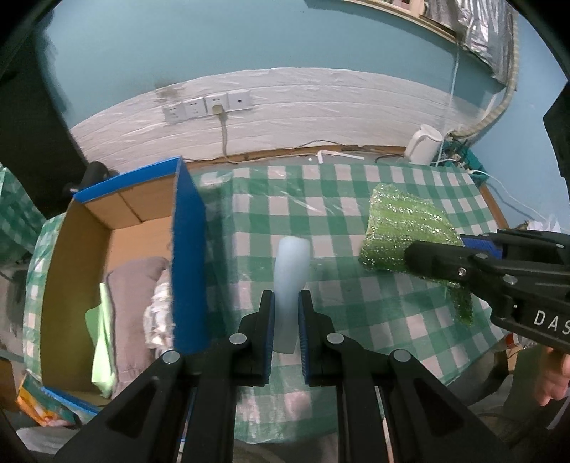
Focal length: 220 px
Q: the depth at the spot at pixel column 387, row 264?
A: 123 millimetres
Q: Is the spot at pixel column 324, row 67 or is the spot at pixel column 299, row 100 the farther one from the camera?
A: the spot at pixel column 299, row 100
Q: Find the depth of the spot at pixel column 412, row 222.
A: 111 millimetres
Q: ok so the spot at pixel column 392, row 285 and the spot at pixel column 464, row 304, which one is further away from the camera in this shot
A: the spot at pixel column 392, row 285
